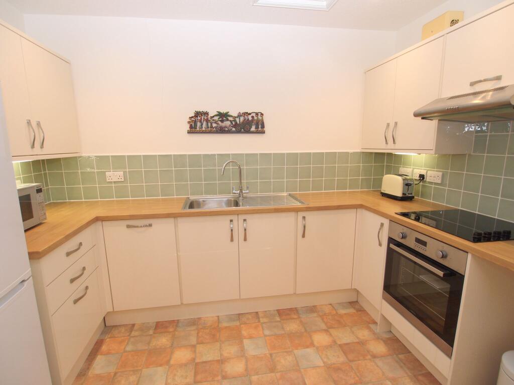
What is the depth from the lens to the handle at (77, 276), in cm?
162.5
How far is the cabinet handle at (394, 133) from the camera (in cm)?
217.7
